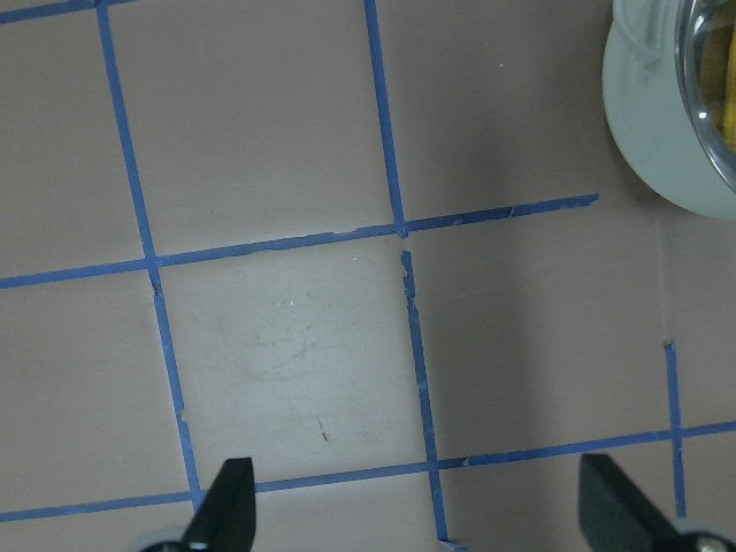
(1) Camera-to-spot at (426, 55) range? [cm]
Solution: 47.6
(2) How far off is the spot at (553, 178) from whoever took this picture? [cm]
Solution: 48.9
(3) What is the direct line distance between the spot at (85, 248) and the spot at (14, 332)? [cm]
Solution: 11.2
